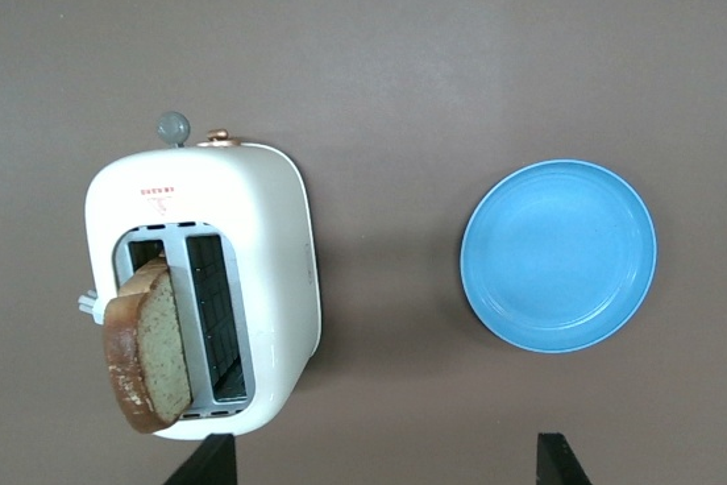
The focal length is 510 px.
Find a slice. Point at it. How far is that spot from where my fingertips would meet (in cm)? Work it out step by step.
Where the fingertips would meet: pixel (388, 443), depth ≈ 16.4 cm
Slice: pixel (142, 338), depth ≈ 32.2 cm
Forward = object depth − fingertip depth = 32.2 − 16.4 = 15.8 cm
Right of the fingertips ≈ -16.6 cm
Down from the fingertips ≈ -0.7 cm
Straight-line distance = √(forward² + right² + down²) = √(15.8² + (-16.6)² + (-0.7)²) = 22.9 cm
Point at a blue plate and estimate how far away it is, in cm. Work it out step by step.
Position in the image: (557, 257)
Opposite edges: (487, 327), (629, 185)
Size in the image = √((629 − 487)² + (327 − 185)²) = 201 px
Physical size ≈ 19.9 cm
Distance from the camera = focal length × physical size / size in the image = 510 × 19.9 / 201 = 50.5 cm
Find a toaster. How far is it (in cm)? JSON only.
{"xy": [219, 206], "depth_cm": 35.6}
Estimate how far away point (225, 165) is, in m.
0.358
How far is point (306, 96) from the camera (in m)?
0.497
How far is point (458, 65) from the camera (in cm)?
49.5
